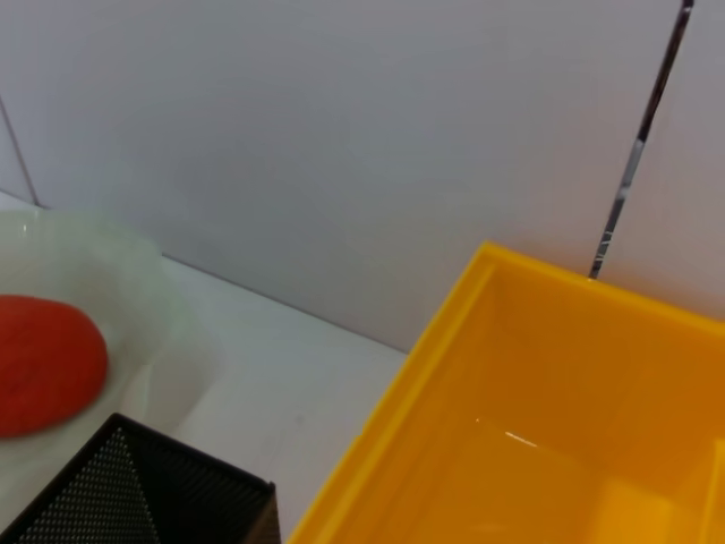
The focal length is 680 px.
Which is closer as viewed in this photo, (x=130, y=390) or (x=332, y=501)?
(x=332, y=501)

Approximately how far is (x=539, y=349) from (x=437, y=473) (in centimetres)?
8.3

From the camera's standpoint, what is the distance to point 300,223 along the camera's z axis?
1.332 ft

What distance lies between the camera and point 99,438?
254 millimetres

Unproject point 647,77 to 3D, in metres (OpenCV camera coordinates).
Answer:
(0.108, -0.076, 0.269)

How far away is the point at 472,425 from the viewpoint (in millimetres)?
386

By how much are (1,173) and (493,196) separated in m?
0.392

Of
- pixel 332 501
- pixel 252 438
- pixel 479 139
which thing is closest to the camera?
pixel 332 501

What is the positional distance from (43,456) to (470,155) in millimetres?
269

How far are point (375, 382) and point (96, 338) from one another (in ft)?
0.524

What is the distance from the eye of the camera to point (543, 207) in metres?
0.324

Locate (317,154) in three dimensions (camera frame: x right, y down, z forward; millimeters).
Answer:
(-28, -64, 367)

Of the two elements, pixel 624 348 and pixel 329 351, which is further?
pixel 329 351

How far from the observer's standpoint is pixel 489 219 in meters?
0.342

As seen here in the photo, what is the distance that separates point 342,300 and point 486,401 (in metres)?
0.109

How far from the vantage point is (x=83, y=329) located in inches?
14.82

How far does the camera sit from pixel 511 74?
292 millimetres

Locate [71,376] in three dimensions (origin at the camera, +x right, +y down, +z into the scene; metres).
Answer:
(-0.159, 0.055, 0.369)

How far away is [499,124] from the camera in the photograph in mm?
308

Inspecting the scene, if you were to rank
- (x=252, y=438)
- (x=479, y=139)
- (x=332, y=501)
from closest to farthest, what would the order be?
(x=332, y=501) < (x=479, y=139) < (x=252, y=438)

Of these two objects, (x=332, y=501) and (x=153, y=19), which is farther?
(x=153, y=19)

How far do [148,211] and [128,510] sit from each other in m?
0.238

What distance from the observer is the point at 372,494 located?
26.2 centimetres
